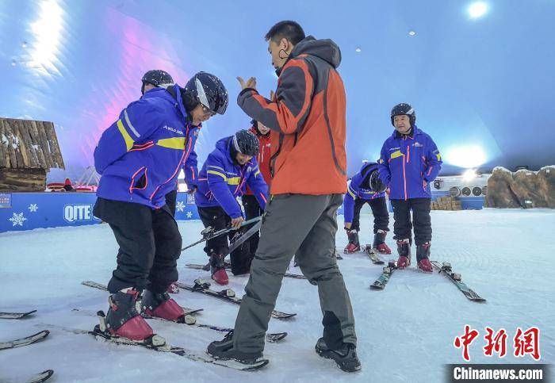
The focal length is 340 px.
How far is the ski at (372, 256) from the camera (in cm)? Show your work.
Endpoints: (366, 244), (382, 265)
Physical size: about 34.8 cm
Size in the image = sqrt((382 - 366)^2 + (265 - 244)^2) = 26 px
Distance = focal length * physical size / size in the image = 340 * 34.8 / 26 = 455.1 cm
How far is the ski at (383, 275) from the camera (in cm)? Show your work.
Endpoints: (395, 262), (375, 289)
Physical size: about 34.4 cm
Size in the image = sqrt((395 - 375)^2 + (289 - 262)^2) = 34 px
Distance = focal length * physical size / size in the image = 340 * 34.4 / 34 = 344.0 cm
